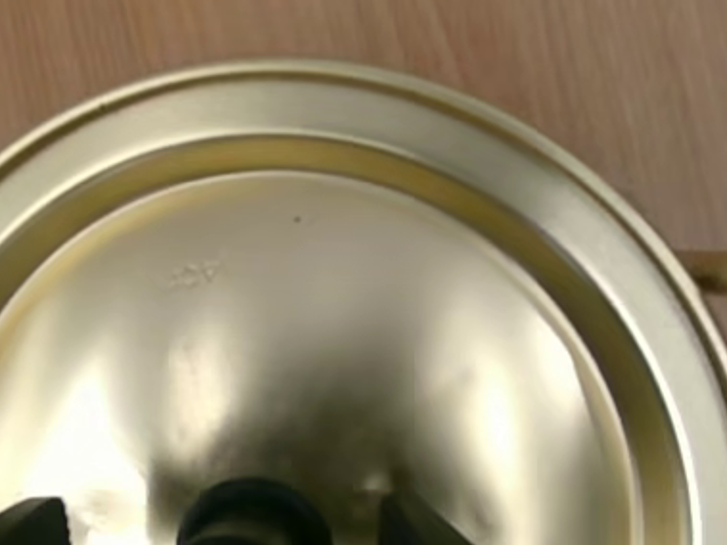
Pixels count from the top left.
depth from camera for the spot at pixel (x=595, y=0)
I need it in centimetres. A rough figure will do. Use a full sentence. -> The spot at pixel (x=595, y=0) appears at a camera distance of 20 cm.
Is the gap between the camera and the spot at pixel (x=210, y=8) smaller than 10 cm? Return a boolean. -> false
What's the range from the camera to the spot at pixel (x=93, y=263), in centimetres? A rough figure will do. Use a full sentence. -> The spot at pixel (x=93, y=263) lies at roughly 14 cm from the camera.
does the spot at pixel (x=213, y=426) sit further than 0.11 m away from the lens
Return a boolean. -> true
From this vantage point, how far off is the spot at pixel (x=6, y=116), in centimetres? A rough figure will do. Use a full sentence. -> The spot at pixel (x=6, y=116) appears at a camera distance of 21 cm.
